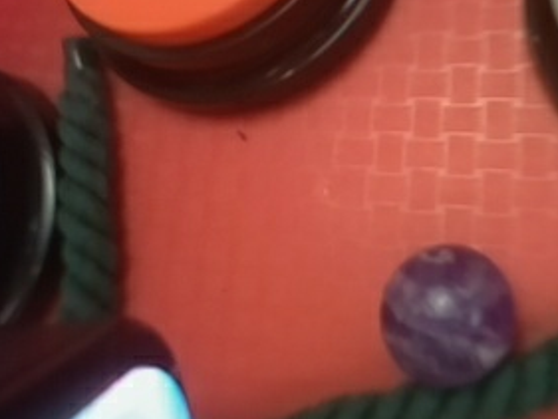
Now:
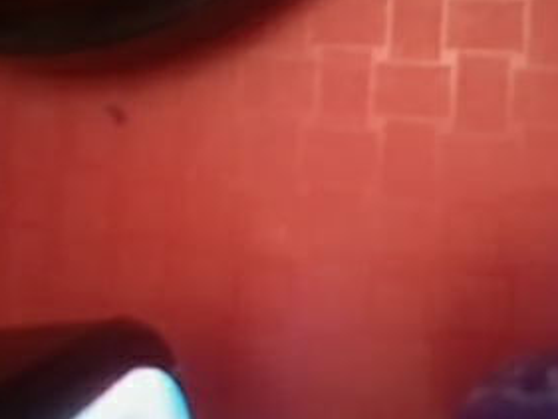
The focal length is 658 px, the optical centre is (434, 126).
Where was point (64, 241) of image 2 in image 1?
[212, 201]
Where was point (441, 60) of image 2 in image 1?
[406, 103]
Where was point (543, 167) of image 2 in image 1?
[456, 154]
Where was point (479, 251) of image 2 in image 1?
[424, 198]
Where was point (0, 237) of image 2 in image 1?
[178, 201]
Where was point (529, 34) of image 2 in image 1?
[451, 89]
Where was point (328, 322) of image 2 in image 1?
[348, 237]
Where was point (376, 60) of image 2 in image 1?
[373, 104]
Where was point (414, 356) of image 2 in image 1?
[391, 253]
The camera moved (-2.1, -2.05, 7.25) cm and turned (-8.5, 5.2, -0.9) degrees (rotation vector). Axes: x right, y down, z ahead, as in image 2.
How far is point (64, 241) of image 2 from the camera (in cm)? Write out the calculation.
In image 1: (212, 201)
Lens distortion: too large to triangulate
Depth by eye ≈ 8.2 cm
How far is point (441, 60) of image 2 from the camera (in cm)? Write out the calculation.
In image 1: (406, 103)
Lens distortion: small
Without the rotation = (406, 103) rotated by (8.5, -5.2, 0.9) degrees = (346, 2)
Parallax in x = 346 - 441 = -95 px
Pixels from centre = 346 - 434 = -88 px
Depth = (focal length × move right - pixels from centre × move ahead) / parallax = (658 × (-2.1) - (-88) × 7.25) / (-95) = (-1381.8 - (-638)) / (-95) = -743.8 / (-95) = 7.8 cm
